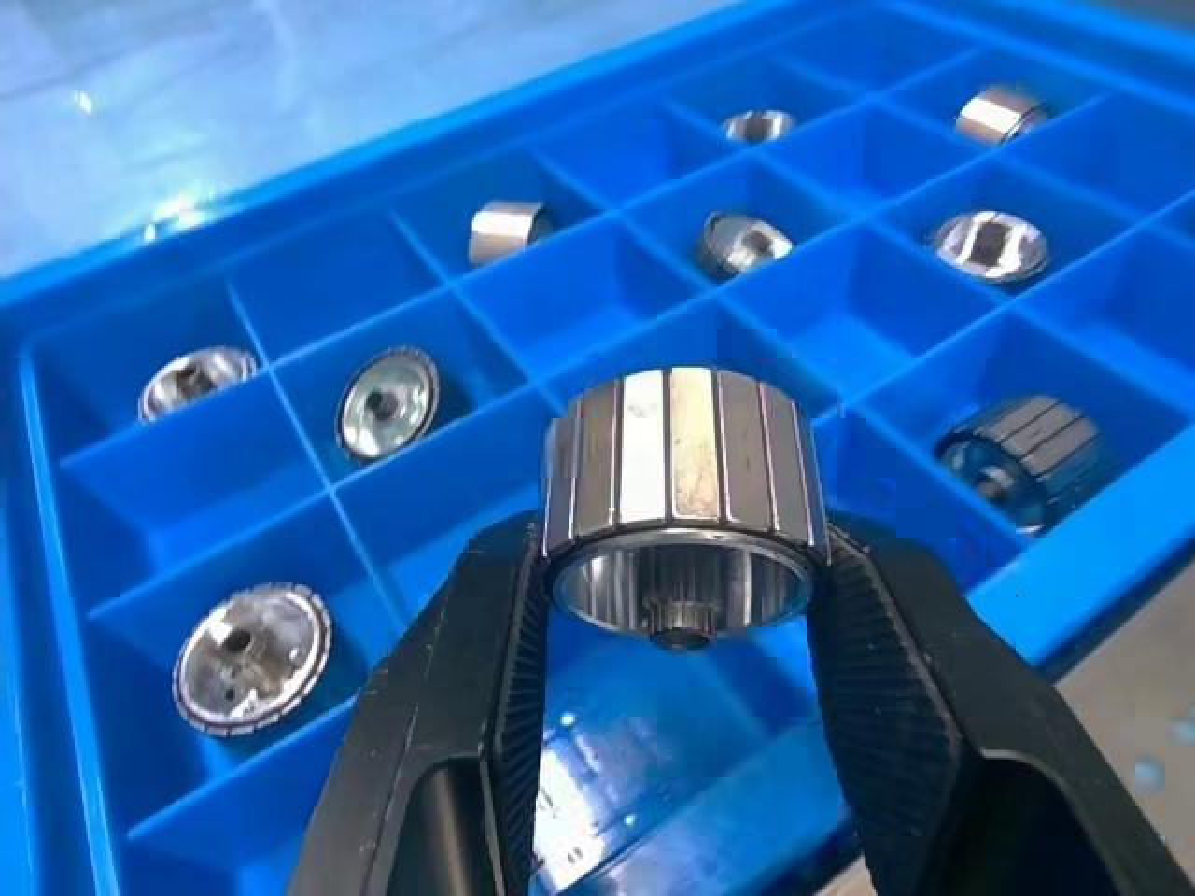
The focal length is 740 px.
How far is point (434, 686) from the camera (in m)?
0.064
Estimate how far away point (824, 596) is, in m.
0.086
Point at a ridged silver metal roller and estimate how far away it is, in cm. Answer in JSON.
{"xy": [686, 540], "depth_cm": 7.7}
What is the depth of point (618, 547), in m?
0.079
